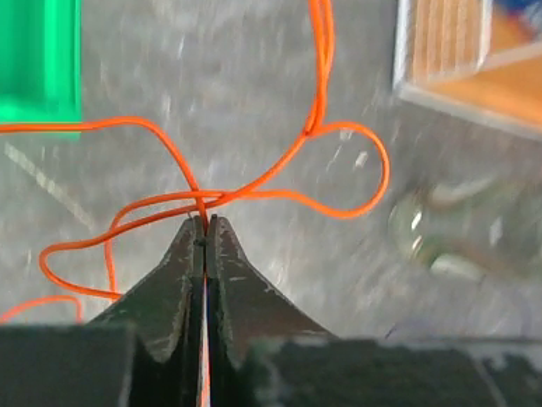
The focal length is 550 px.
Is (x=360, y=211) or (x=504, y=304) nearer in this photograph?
(x=360, y=211)

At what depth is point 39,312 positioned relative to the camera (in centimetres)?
30.5

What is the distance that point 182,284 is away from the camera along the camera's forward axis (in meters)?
0.099

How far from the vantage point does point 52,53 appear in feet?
0.873

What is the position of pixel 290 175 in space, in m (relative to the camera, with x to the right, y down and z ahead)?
(0.013, -0.020, 0.394)

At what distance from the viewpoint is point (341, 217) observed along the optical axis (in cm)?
41.7

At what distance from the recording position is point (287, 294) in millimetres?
393

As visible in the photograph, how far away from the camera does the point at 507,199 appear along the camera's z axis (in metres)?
0.359

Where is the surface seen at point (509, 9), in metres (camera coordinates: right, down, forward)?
(0.207, -0.170, 0.488)

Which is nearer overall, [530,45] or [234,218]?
[234,218]

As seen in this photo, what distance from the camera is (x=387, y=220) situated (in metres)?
0.442

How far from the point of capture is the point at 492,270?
375 mm

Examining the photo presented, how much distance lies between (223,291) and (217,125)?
0.913 feet

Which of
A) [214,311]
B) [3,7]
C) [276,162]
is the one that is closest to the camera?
[214,311]

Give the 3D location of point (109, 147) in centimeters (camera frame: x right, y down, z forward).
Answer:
(-9.8, -3.4, 32.6)

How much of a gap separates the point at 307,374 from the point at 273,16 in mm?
384

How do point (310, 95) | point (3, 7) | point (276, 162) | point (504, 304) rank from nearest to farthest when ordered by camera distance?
1. point (3, 7)
2. point (276, 162)
3. point (310, 95)
4. point (504, 304)

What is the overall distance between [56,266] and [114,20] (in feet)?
0.507

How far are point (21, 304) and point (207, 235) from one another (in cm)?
21.3

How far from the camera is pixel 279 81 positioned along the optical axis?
391 millimetres

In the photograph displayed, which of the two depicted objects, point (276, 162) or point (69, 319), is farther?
point (276, 162)

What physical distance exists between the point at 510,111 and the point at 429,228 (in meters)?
0.174

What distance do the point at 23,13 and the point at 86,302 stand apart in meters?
0.172
